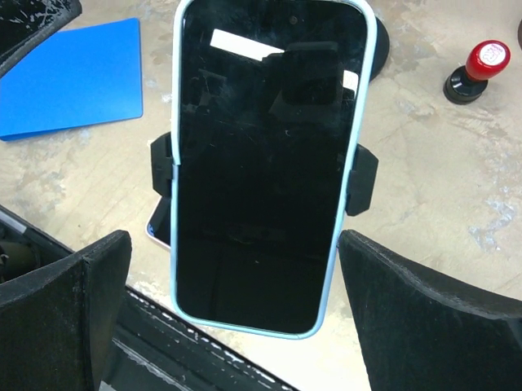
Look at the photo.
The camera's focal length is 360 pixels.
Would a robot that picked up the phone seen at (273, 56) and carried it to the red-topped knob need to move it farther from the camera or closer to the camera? Farther.
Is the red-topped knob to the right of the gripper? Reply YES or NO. YES.
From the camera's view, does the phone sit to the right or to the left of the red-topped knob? Left.
